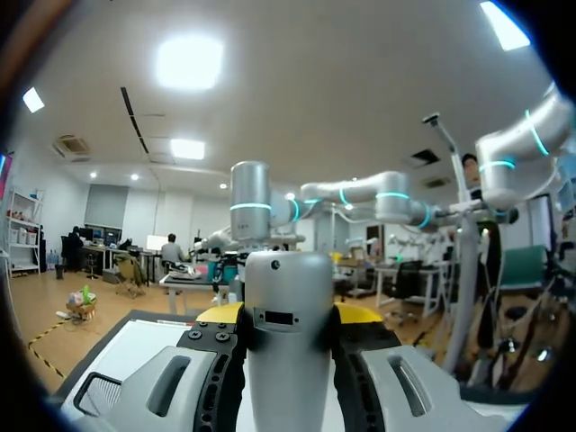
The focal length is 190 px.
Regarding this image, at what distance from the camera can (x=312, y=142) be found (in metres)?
2.72

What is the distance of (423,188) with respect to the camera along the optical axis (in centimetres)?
395.9

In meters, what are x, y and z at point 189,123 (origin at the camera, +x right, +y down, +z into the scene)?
(-1.422, -1.368, 2.090)

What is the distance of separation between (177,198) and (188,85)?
11.528 ft

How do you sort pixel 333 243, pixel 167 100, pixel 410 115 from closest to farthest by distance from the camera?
1. pixel 167 100
2. pixel 410 115
3. pixel 333 243

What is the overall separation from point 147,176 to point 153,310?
10.099ft

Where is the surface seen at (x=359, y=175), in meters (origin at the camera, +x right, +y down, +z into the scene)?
(1.412, -0.992, 3.774)

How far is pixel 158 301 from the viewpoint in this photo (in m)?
2.51

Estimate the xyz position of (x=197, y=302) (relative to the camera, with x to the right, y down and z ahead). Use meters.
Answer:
(-1.611, 1.356, 2.745)

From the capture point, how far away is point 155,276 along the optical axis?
11.893 ft

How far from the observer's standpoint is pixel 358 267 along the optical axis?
4.05 meters

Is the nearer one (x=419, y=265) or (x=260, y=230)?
(x=260, y=230)

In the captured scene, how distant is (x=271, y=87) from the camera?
1627mm

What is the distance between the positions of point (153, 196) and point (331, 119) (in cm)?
452.9

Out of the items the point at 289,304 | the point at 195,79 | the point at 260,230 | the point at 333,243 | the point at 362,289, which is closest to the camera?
the point at 289,304

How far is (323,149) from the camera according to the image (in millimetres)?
2913

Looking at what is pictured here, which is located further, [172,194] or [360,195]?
[172,194]

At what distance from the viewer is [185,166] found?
3350 mm

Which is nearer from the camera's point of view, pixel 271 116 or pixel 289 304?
pixel 289 304

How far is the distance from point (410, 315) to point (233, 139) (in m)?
3.79

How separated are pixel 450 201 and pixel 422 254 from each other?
2.23 metres

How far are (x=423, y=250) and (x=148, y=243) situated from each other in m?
5.70

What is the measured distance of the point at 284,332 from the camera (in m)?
0.08
